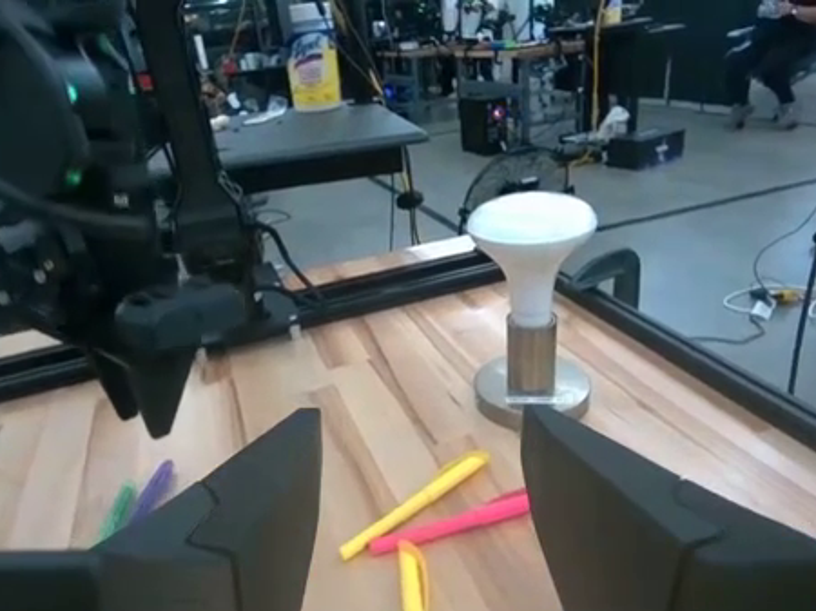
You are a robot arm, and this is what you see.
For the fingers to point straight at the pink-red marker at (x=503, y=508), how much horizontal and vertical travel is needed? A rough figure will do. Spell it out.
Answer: Right by eight centimetres, then down by twenty centimetres
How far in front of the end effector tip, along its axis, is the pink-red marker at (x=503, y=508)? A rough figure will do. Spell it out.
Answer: Twenty-three centimetres
